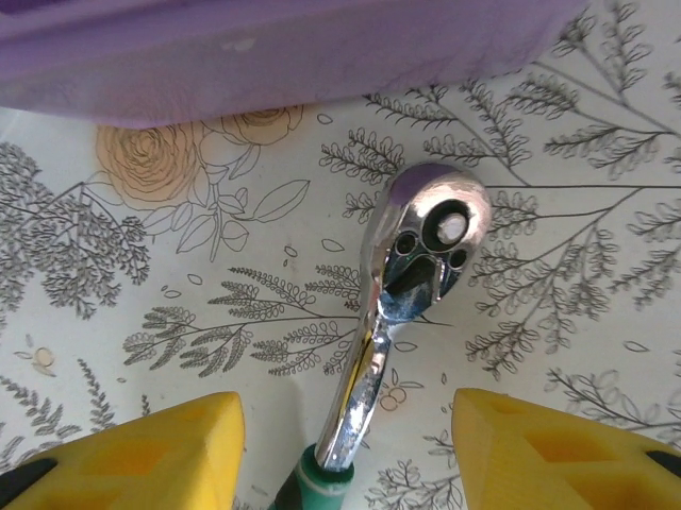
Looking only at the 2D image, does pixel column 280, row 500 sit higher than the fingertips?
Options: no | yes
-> no
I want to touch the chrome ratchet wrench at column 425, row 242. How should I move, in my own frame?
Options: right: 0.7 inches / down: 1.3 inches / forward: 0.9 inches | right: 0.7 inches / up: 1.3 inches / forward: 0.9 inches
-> right: 0.7 inches / up: 1.3 inches / forward: 0.9 inches
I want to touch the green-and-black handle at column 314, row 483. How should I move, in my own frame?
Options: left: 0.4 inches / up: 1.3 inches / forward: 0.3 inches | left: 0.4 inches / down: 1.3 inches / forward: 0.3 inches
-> left: 0.4 inches / down: 1.3 inches / forward: 0.3 inches
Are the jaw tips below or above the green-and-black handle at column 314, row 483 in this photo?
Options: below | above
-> above
